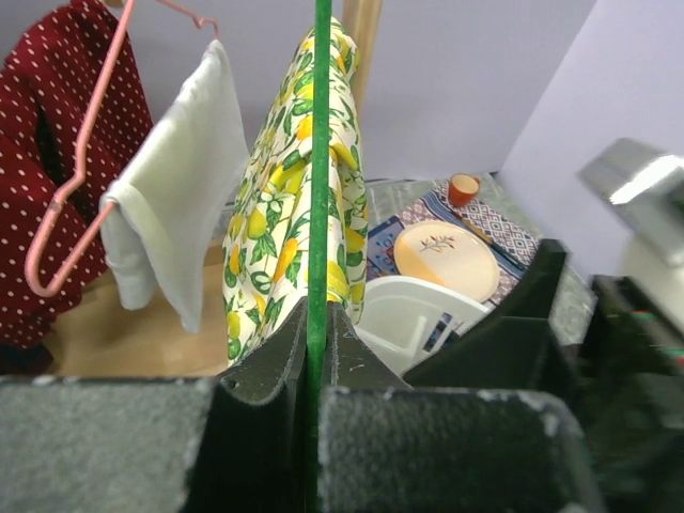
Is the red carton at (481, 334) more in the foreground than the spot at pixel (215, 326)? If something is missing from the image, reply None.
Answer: None
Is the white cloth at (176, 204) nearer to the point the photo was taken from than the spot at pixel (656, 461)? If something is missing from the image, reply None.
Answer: No
